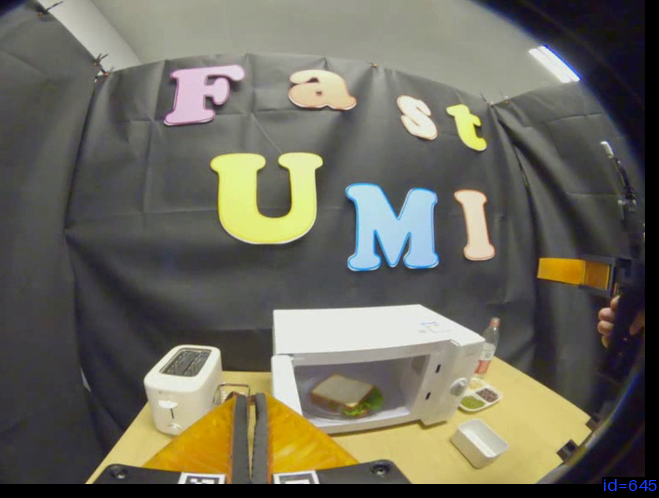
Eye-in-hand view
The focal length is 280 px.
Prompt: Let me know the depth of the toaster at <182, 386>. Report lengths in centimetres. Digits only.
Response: 39.0

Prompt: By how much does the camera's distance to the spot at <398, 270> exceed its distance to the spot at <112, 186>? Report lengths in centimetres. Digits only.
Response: 26.0

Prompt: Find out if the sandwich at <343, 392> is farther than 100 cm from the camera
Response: no

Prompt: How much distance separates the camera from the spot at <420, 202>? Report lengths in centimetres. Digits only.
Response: 94.9

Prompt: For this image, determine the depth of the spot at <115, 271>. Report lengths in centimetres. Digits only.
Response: 64.8

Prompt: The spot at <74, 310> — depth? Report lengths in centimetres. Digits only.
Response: 56.2

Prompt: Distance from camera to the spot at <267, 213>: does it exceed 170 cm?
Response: no

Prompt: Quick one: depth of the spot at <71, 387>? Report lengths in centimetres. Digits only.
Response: 45.2

